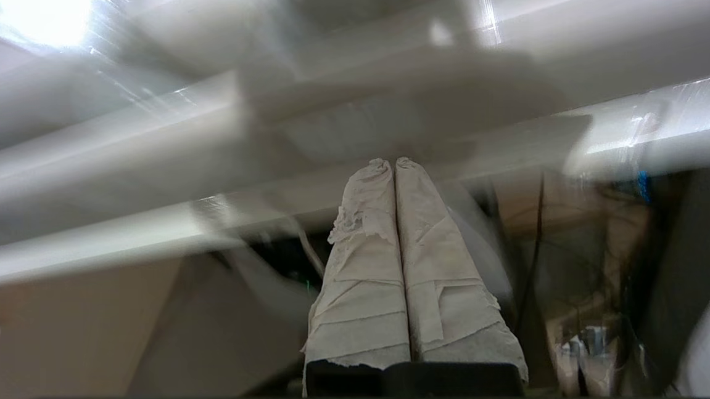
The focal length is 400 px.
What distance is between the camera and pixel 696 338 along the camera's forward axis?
31.24 inches

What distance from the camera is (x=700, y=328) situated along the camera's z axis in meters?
0.773

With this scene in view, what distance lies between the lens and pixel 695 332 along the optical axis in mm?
790

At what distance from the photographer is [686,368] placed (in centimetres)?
85.3
